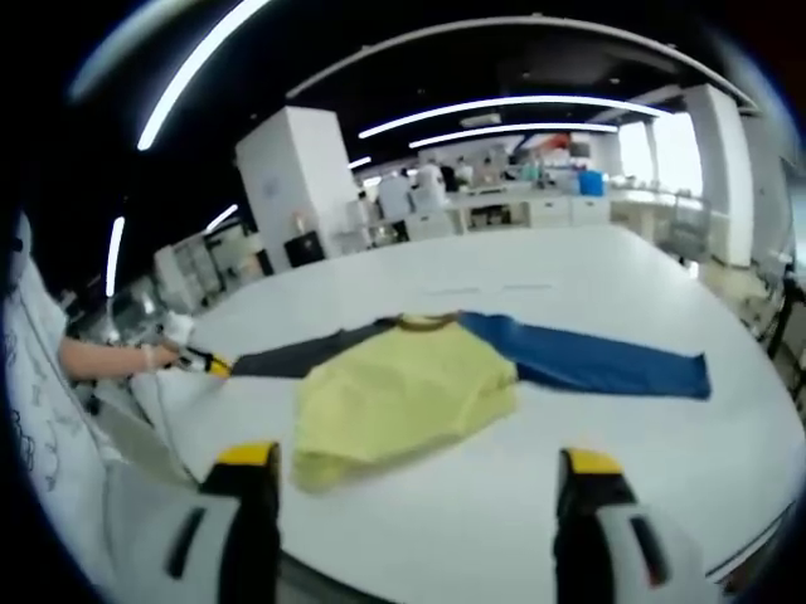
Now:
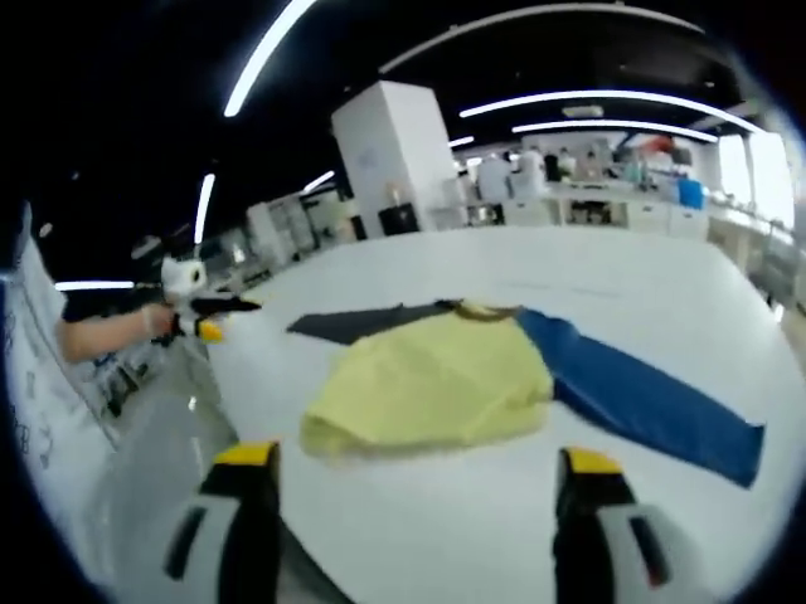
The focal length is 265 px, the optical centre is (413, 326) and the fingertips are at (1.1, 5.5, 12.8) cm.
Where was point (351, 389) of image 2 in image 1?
[328, 417]
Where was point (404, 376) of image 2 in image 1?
[373, 395]
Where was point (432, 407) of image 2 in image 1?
[413, 415]
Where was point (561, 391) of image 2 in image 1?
[524, 372]
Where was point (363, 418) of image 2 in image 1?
[353, 441]
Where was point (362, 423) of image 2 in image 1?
[354, 446]
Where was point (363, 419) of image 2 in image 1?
[354, 442]
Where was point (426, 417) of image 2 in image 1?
[411, 425]
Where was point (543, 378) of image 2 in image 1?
[504, 366]
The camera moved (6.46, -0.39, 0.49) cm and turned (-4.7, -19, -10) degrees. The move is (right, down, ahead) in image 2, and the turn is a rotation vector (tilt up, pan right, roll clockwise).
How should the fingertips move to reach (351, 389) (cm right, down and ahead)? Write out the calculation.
In image 1: (328, 417)
Lens distortion: too large to triangulate
Estimated depth ≈ 34.1 cm
Right of the camera ≈ -8.3 cm
Down from the camera ≈ 8.5 cm
Offset = (right, down, depth) - fingertips = (-8.3, 8.5, 34.1) - (1.1, 5.5, 12.8) = (-9.4, 3.0, 21.3) cm
Would the fingertips close on that exact spot? no
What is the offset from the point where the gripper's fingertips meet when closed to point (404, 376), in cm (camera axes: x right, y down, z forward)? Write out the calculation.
In image 1: (373, 395)
Lens distortion: small
Corrected for the turn = (373, 395) rotated by (4.7, 19, 10) degrees = (452, 372)
Shift in x = 452 - 404 = 48 px
Pixels from centre = 452 - 413 = 39 px
Depth = (focal length × move right - pixels from centre × move ahead) / shift = (265 × 6.46 - 39 × 0.49) / 48 = (1711.9 - 19.11) / 48 = 1692.79 / 48 = 35.3 cm
Right of the camera ≈ -1.2 cm
Down from the camera ≈ 6.8 cm
Offset = (right, down, depth) - fingertips = (-1.2, 6.8, 35.3) - (1.1, 5.5, 12.8) = (-2.3, 1.3, 22.5) cm
Would the fingertips close on that exact spot? no
